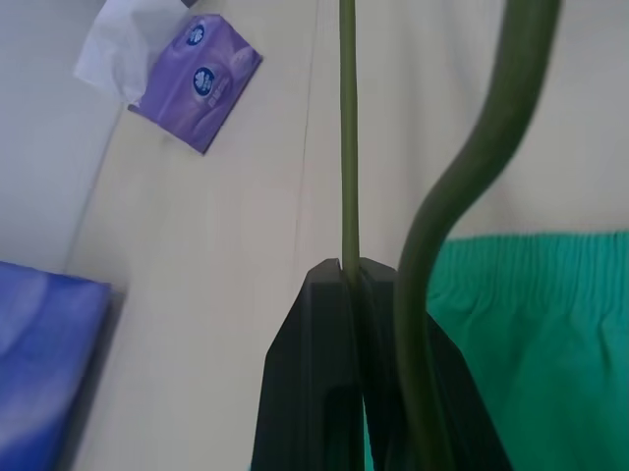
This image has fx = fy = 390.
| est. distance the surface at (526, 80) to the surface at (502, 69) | 4 millimetres |
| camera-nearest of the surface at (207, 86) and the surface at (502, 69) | the surface at (502, 69) |
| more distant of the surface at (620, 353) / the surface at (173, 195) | the surface at (173, 195) |
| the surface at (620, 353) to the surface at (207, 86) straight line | 347 millimetres |
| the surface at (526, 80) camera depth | 65 millimetres |
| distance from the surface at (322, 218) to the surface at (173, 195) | 201 millimetres |
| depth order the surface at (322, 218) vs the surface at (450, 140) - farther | the surface at (322, 218) |
